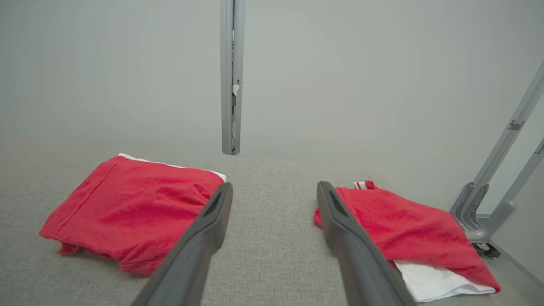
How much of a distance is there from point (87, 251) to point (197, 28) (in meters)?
0.651

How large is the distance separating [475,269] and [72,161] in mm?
649

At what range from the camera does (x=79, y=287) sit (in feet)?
0.616

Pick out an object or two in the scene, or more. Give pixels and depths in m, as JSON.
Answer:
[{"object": "white cloth", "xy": [429, 282], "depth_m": 0.233}]

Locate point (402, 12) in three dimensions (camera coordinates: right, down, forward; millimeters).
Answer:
(388, -466, 600)

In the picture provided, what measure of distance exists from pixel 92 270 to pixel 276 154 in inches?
26.01

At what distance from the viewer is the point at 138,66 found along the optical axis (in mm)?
666

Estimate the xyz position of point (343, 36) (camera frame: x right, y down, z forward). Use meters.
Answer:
(0.219, -0.408, 0.634)

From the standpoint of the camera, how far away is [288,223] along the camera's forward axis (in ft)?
0.962

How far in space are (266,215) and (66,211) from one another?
0.755ft

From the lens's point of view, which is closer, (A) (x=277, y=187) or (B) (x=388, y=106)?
(A) (x=277, y=187)

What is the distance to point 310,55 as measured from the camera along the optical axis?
65.9 centimetres

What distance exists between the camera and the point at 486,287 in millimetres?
240

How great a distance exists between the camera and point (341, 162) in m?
0.821

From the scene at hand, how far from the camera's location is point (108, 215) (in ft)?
0.730

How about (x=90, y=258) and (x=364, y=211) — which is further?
(x=364, y=211)

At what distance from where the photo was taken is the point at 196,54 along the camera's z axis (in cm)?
65.3

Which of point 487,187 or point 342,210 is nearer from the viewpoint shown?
point 342,210
